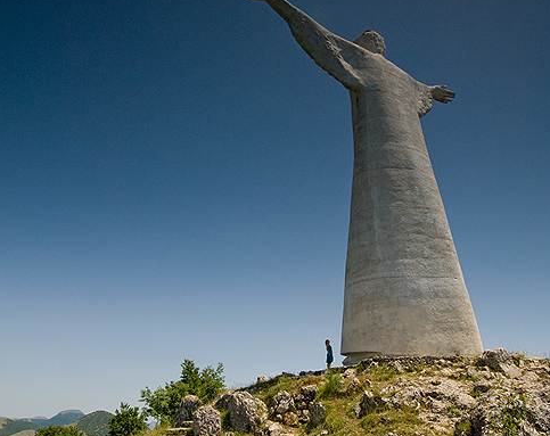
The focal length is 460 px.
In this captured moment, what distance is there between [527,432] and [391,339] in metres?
7.69

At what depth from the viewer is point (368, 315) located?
51.5 ft

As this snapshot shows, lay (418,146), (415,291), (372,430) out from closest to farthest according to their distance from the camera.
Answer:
(372,430), (415,291), (418,146)

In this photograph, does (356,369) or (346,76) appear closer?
(356,369)

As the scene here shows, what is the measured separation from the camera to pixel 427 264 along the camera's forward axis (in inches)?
640

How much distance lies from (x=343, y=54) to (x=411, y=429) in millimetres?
15413

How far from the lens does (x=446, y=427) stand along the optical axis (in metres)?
10.2

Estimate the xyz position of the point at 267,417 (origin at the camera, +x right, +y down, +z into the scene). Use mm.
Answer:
(-226, 5657, 12683)

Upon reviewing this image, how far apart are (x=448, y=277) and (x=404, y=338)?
2.93 m

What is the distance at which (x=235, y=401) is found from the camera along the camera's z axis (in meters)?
12.9

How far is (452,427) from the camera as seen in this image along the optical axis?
10204mm

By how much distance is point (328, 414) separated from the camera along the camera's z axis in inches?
462

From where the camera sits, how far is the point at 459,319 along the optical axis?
15.6 metres

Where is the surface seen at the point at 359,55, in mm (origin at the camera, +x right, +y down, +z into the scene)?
(3618, -6991, 20217)

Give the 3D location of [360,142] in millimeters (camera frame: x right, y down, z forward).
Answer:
(3487, -3054, 19022)

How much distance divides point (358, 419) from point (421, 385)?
207 cm

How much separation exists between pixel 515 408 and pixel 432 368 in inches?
212

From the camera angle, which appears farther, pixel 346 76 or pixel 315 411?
pixel 346 76

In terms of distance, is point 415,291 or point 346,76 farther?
point 346,76

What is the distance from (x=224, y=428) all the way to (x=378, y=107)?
13721mm

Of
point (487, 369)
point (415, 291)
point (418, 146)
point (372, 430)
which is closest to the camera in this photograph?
point (372, 430)

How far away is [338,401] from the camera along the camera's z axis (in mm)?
12340

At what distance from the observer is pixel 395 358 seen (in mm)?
14152
